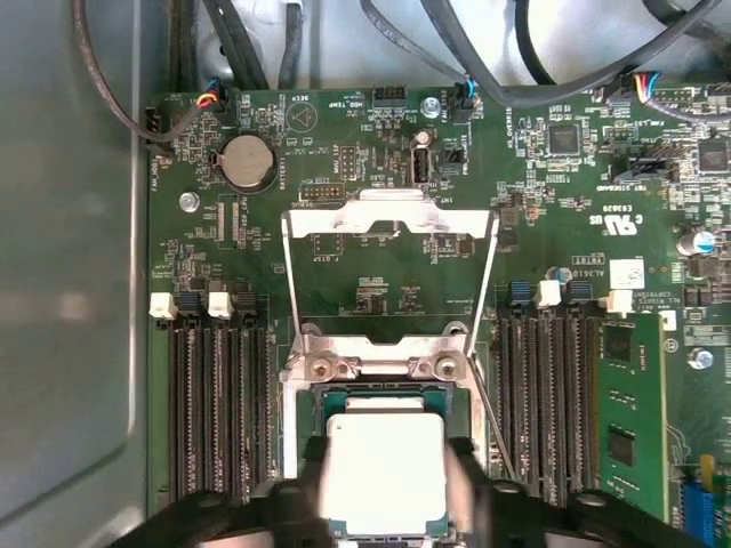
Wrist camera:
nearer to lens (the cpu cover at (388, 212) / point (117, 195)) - The cpu cover at (388, 212)
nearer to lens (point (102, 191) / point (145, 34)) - Point (102, 191)
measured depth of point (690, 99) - 17.6 centimeters
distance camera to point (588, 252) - 17.3 centimeters
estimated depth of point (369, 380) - 16.8 centimeters
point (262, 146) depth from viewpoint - 17.1 centimeters
